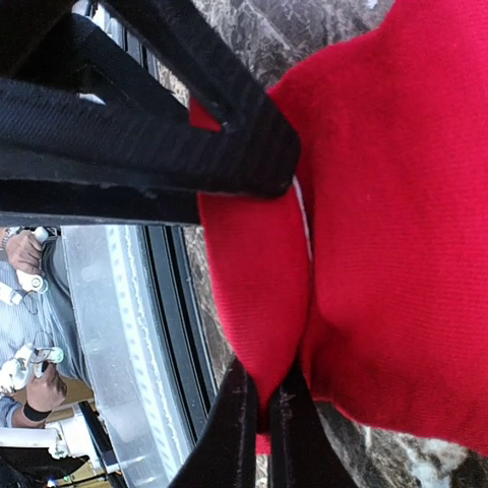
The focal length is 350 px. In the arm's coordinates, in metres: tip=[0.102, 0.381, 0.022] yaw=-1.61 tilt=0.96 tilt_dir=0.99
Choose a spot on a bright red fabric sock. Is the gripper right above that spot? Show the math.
Bright red fabric sock: at (438, 315)
Spot straight below the gripper: (286, 360)
Error right in the image ≈ 0.038 m
Error up in the image ≈ 0.024 m
Image right, in the arm's axes = (cos(yaw), sin(yaw)) = (cos(-1.61), sin(-1.61)) = (-0.039, -0.999)
Image up, in the arm's axes = (-sin(yaw), cos(yaw)) = (0.999, -0.039)
Move = error right × image right + error up × image up = 0.038 × (-0.039, -0.999) + 0.024 × (0.999, -0.039) = (0.022, -0.039) m
New position = tip + move = (0.102, 0.381) + (0.022, -0.039) = (0.124, 0.342) m
Distance to move = √(0.022² + (-0.039)²) = 0.045 m
Lined up (within 0.02 m)? 0.045 ≥ 0.02, so no
